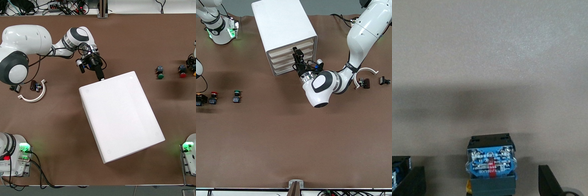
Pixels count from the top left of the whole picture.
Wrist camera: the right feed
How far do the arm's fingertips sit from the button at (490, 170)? 26 mm
